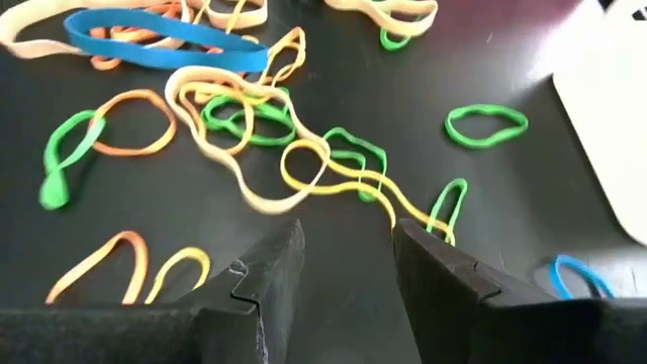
For alignment with the strap at (244,57), would you move the gripper left or right?
A: right
B: left
B
Ignoring left-right and up-down, how far ahead of the fingers along the gripper's axis is the strap at (244,57)?
A: 35.6 cm
B: 17.4 cm
C: 72.9 cm
B
